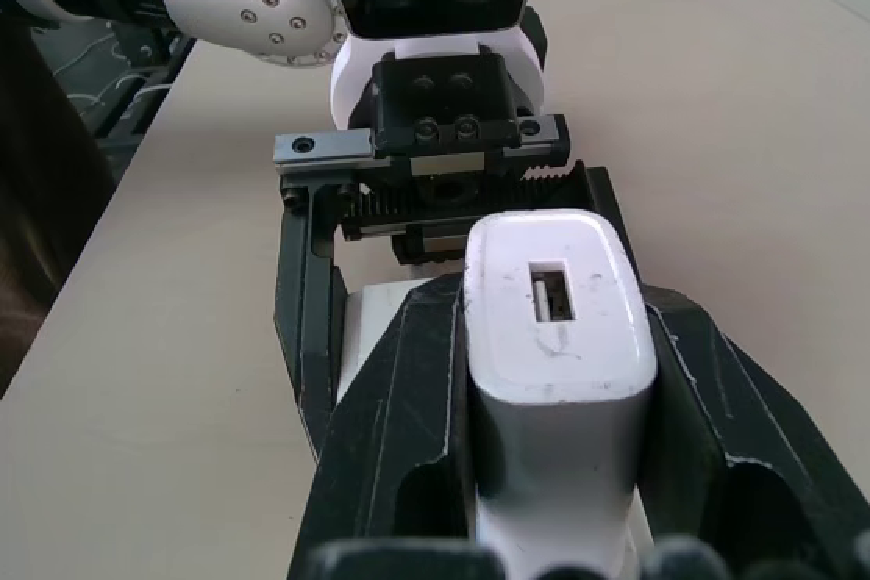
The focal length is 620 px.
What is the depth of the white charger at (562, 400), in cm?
7.1
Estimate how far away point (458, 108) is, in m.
0.155
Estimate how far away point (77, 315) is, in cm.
21.2
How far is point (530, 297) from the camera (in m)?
0.078
